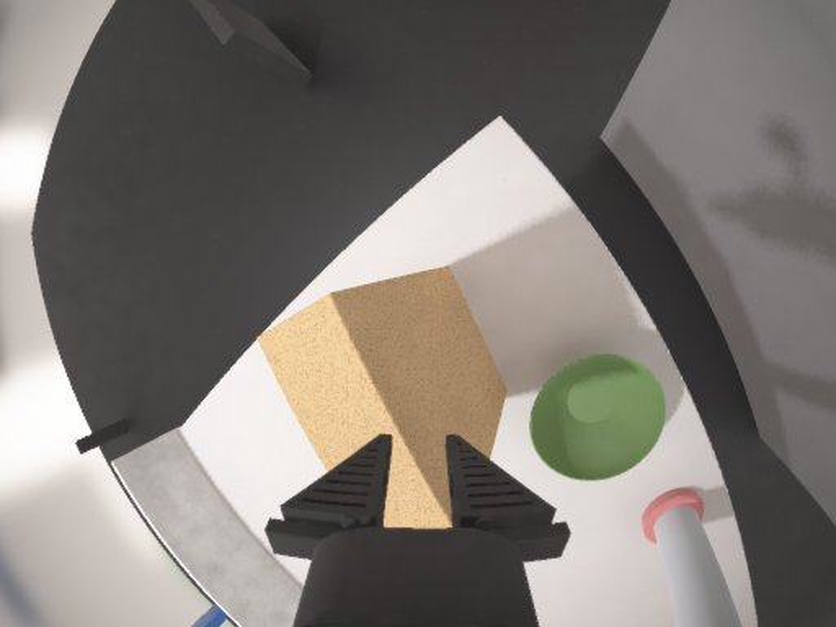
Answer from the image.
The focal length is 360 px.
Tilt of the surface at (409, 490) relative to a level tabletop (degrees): 0
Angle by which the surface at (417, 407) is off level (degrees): 90
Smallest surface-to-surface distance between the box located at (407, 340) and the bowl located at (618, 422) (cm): 2.8
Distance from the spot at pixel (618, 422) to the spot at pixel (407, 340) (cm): 27.5
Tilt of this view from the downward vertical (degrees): 21
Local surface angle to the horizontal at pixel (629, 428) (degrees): 50
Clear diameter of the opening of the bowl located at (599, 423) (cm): 13.6
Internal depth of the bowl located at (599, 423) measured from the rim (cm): 5.5
